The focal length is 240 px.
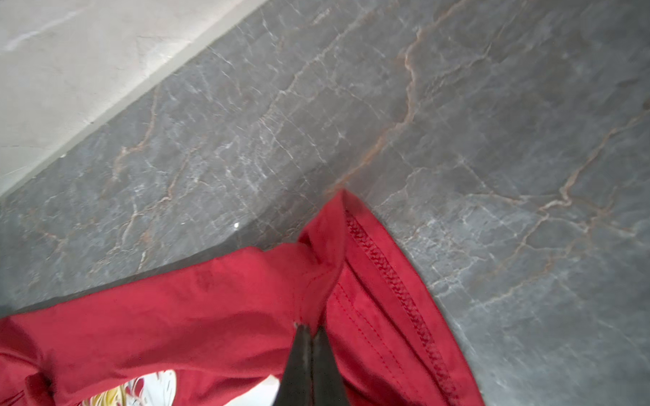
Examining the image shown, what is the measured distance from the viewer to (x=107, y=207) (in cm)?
24.6

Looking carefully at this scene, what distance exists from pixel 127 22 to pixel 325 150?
214 millimetres

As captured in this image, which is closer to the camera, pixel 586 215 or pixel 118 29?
pixel 586 215

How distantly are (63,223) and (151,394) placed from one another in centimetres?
21.2

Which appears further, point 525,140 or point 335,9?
point 335,9

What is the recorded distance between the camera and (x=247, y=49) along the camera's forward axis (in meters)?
0.20

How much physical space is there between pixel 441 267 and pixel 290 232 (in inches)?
4.09

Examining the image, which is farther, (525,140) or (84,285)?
(84,285)

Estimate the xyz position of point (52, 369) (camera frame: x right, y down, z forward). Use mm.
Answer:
(-288, 165, 242)

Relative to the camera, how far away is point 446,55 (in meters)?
0.16

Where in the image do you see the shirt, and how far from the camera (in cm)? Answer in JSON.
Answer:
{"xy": [207, 304], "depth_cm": 19.8}

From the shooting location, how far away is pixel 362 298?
0.522 feet

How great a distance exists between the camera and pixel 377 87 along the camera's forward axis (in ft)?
0.56

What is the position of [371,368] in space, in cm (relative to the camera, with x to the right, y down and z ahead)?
(2.9, 9.7, 15.5)

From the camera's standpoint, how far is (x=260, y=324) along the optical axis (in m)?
0.18

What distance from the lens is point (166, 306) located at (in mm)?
210

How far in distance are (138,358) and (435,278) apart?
0.26 metres

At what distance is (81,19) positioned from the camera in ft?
0.62
